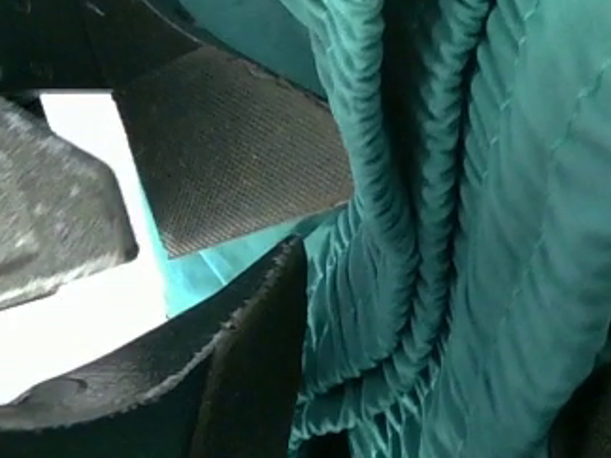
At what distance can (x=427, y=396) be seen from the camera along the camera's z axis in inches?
5.23

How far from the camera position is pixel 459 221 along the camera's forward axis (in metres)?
0.118

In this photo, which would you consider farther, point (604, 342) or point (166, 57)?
point (166, 57)

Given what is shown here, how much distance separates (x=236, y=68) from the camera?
171mm

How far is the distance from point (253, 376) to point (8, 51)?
0.119 metres

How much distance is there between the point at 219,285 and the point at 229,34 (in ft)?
0.241

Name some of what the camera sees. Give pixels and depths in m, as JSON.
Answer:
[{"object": "teal waistband", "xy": [447, 134], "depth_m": 0.113}]

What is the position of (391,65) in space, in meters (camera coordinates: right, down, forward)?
(0.014, -0.027, 0.119)

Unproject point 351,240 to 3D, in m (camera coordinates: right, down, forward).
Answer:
(0.010, 0.002, 0.142)

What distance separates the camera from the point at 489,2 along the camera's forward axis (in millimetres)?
102

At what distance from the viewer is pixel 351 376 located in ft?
0.474

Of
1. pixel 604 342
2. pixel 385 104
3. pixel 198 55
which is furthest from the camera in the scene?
pixel 198 55

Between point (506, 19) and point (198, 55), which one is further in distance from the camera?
point (198, 55)

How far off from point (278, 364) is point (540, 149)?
53mm

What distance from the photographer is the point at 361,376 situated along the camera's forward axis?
144mm

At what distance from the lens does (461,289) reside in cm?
11.7

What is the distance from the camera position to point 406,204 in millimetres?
122

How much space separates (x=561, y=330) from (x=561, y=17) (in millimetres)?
39
